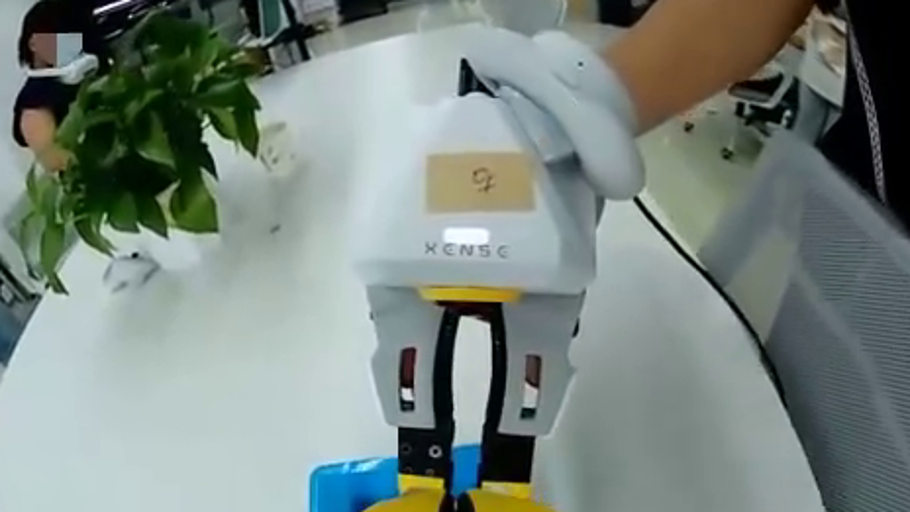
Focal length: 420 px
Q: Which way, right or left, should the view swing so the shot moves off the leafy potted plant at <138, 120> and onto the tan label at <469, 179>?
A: right
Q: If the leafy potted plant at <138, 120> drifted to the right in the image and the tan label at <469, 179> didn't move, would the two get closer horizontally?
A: yes
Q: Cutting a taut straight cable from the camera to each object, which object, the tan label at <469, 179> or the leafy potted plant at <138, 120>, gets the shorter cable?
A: the tan label
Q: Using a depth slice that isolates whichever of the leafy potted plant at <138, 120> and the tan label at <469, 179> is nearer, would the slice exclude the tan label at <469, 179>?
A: no
